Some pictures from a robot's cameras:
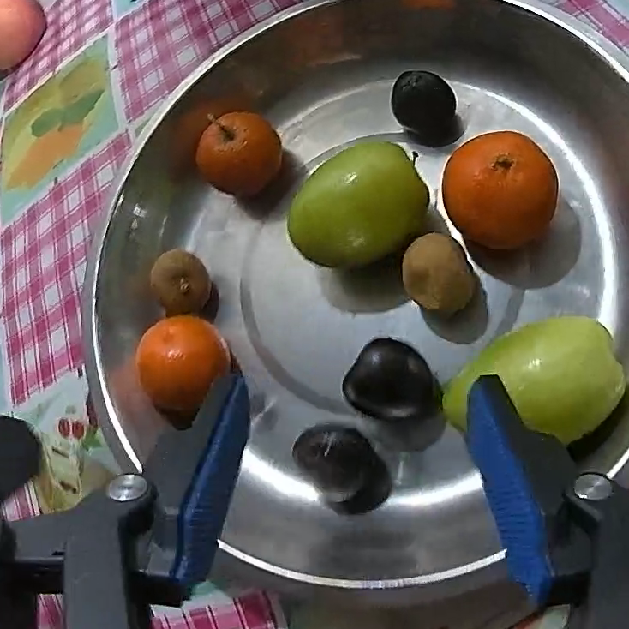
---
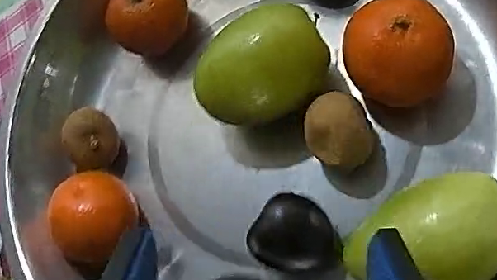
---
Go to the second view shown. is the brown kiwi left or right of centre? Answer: Left.
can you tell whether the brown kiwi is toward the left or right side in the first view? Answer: Left.
